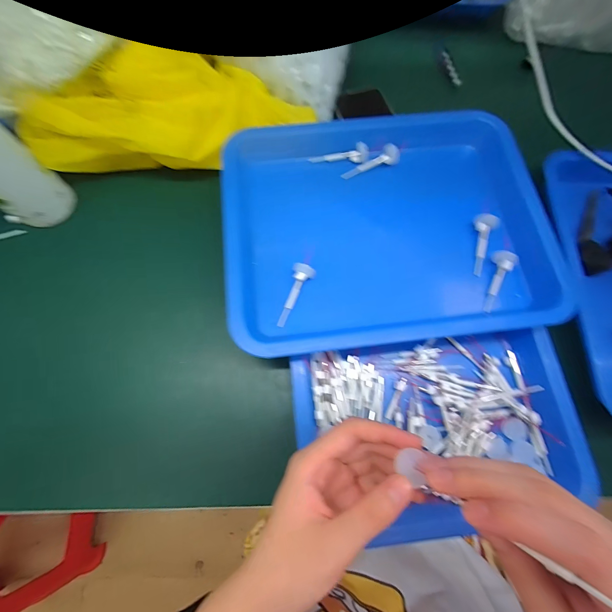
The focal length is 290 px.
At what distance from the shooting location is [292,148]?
1.137ft

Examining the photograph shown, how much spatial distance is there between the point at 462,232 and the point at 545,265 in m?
0.084

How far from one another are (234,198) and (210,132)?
0.099 metres

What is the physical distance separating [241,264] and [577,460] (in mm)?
359

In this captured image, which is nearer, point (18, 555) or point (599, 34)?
point (599, 34)

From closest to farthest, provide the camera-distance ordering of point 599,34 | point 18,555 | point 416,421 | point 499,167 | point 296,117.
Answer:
point 416,421 → point 499,167 → point 296,117 → point 599,34 → point 18,555

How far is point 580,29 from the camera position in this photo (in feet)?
1.425

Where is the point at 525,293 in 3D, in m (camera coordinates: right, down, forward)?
(0.230, -0.013, 0.306)

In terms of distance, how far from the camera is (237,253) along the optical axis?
28.6 centimetres

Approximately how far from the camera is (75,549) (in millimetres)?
773

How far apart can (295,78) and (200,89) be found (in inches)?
4.54

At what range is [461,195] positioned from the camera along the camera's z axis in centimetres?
33.5

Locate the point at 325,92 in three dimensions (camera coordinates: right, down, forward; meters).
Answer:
(0.025, -0.274, 0.376)

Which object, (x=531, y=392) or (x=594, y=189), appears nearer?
(x=531, y=392)

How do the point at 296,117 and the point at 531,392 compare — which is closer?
the point at 531,392

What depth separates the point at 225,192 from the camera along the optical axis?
0.993ft

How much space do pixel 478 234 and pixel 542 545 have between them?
282mm

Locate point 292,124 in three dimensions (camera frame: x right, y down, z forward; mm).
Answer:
(-16, -221, 355)

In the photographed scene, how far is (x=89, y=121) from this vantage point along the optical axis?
0.318 meters

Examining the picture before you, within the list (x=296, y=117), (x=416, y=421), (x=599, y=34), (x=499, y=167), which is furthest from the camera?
(x=599, y=34)

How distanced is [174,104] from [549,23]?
0.560 meters

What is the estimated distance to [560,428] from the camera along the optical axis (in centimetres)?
27.5

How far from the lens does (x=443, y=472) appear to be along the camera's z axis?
6.05 inches
